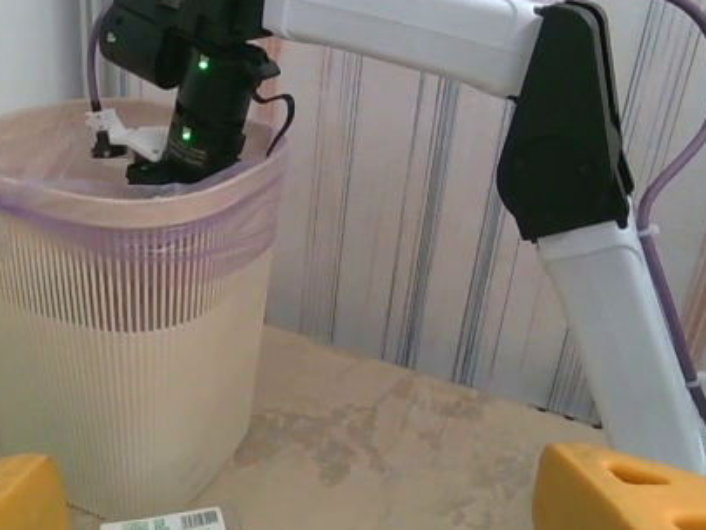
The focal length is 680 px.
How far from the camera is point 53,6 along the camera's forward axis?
0.872 m

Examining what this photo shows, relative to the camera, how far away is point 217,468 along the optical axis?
624 mm

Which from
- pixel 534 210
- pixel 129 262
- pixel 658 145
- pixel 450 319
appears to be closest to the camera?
pixel 534 210

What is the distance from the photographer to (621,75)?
69.3 cm

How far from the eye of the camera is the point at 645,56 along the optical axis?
26.69 inches

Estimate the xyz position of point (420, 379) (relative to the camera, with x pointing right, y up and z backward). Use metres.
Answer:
(0.077, -0.132, -0.808)

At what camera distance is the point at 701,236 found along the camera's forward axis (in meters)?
0.723

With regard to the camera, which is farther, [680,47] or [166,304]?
[680,47]

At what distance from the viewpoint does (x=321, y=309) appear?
925mm

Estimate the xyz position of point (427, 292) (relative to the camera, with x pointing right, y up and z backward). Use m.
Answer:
(0.091, -0.033, -0.856)

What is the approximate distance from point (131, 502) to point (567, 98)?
0.448m

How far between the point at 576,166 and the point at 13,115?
46.7 centimetres

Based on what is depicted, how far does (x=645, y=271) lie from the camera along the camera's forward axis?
0.425 m

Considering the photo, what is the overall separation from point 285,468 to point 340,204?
341mm

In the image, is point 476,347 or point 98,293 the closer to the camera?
point 98,293

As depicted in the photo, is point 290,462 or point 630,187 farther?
point 290,462

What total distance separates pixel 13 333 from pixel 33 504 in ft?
1.512

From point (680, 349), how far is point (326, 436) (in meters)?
0.359

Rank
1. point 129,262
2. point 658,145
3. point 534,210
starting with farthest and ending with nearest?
point 658,145
point 129,262
point 534,210

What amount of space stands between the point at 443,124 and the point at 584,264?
0.384 meters

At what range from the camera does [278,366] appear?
0.796m

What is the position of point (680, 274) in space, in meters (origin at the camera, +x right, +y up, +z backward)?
(0.341, -0.009, -0.743)

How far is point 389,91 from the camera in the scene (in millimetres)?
780
